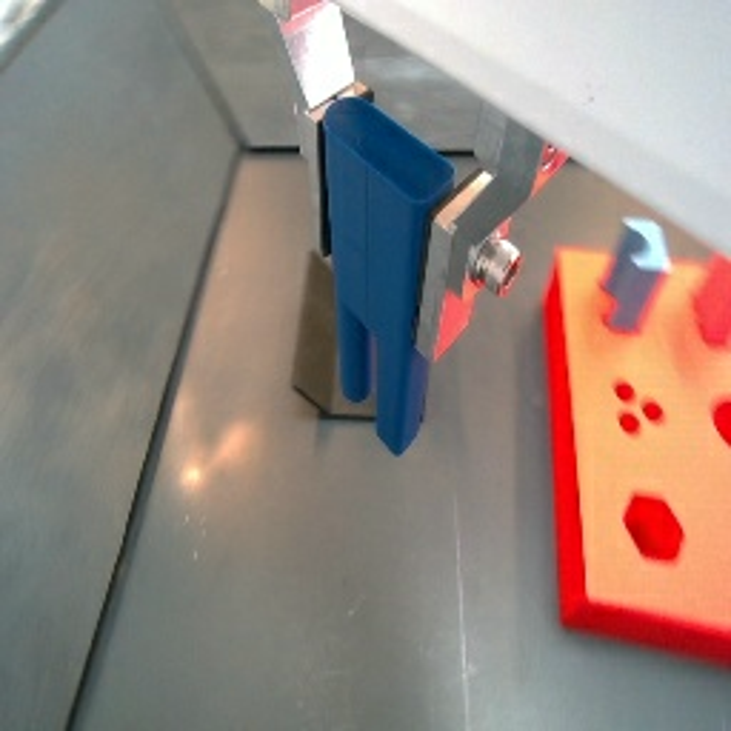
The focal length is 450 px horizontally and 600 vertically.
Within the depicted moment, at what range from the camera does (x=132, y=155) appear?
1.460 ft

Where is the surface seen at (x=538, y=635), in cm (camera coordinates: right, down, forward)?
(12.1, 13.4, 29.7)

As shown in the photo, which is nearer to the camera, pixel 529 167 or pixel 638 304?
pixel 529 167

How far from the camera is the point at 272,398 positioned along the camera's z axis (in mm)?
394

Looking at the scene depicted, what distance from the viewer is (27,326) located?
33.0 cm

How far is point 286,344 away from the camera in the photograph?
0.421 meters

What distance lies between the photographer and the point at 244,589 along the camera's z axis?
0.320m

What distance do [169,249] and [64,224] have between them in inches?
3.60

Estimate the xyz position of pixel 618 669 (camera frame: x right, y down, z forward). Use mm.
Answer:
(169, 146, 286)

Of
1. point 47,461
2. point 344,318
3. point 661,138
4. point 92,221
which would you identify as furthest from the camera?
point 92,221

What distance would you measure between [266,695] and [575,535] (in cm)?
21.5

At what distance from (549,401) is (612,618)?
14.3cm

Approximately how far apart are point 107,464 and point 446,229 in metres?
0.324

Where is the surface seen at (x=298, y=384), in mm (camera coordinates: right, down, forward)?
(-47, 9, 356)

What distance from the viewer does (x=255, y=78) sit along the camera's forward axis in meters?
0.550

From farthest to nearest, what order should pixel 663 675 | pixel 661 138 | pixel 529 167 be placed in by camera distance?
pixel 663 675 → pixel 529 167 → pixel 661 138

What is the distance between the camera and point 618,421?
31.1 centimetres

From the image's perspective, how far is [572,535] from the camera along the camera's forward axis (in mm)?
294

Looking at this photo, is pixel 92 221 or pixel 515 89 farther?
pixel 92 221

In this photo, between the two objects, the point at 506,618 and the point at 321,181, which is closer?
the point at 321,181

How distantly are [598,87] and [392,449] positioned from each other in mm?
134

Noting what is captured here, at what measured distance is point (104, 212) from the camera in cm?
40.4

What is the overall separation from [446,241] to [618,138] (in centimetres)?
4.6
